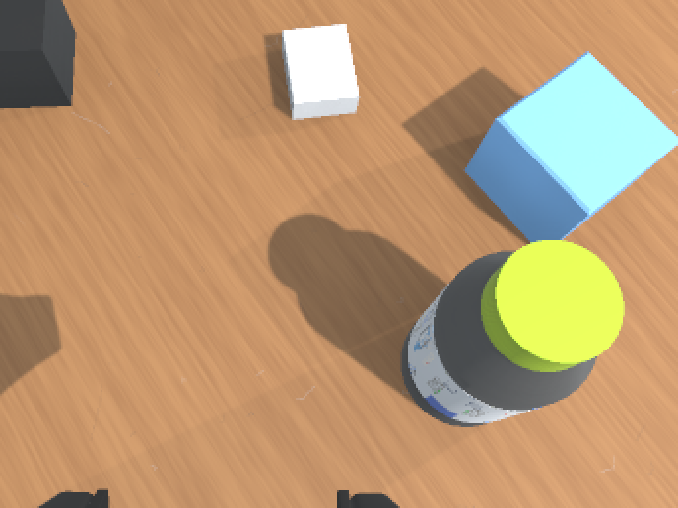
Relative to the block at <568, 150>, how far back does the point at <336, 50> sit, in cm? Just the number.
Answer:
4.0
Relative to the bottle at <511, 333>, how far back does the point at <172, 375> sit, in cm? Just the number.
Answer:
8.1
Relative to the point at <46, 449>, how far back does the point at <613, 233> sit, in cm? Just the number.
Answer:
4.4
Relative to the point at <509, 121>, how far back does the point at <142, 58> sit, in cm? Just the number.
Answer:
4.6
